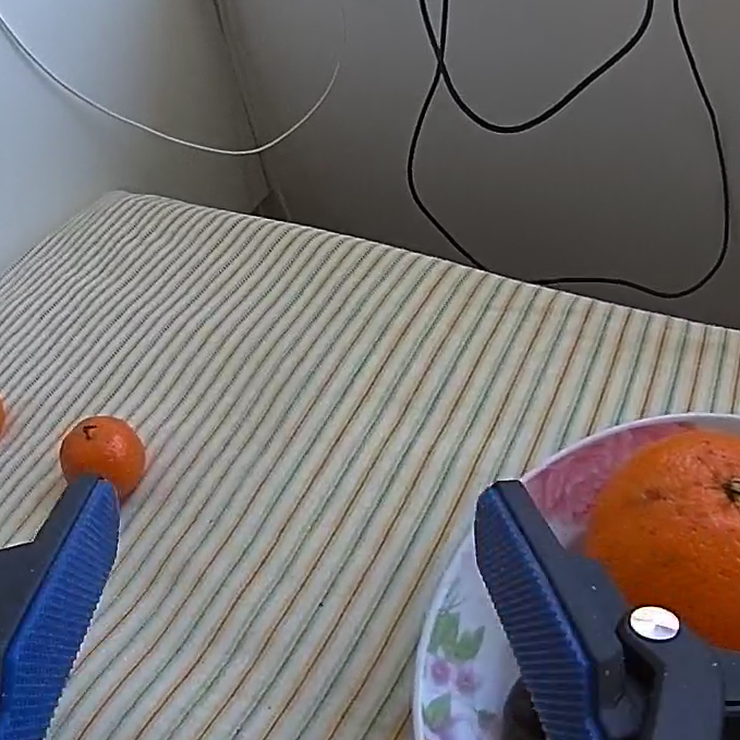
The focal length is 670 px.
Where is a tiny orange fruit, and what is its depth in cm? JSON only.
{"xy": [101, 447], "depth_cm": 26.6}
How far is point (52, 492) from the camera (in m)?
0.286
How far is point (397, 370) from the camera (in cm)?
29.3
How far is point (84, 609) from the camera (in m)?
0.095
